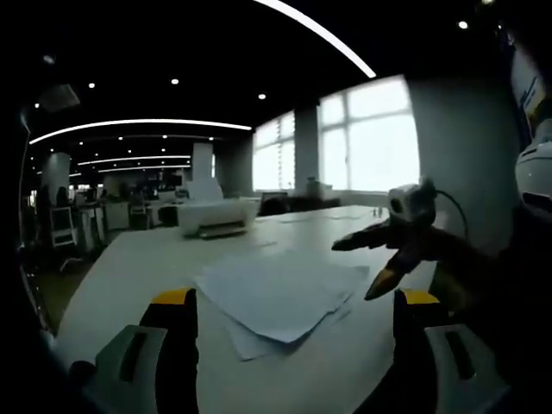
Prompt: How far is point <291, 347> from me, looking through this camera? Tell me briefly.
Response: Maybe 0.20 m.

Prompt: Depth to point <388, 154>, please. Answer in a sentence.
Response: It's 2.29 m away.

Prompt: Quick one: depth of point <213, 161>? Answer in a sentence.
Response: I'd estimate 5.54 m.

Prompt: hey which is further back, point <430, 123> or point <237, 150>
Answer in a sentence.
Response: Point <237, 150> is more distant.

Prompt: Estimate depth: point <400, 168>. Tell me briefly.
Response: Approximately 2.18 m.

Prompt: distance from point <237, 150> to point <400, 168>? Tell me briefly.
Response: Just about 4.86 m.

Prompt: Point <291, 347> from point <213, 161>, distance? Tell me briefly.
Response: Straight line: 6.18 m.

